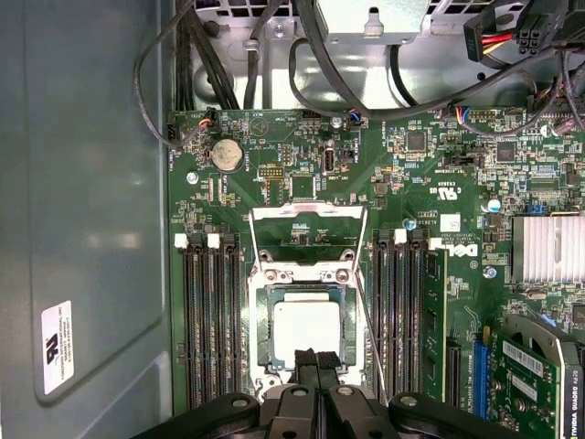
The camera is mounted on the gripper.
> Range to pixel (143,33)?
20.7 cm.
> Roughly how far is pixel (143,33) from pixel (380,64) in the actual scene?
15.1 cm.
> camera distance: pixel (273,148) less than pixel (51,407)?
No.
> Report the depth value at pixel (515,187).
23.4 cm.
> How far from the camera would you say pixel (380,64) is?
24.5 cm.
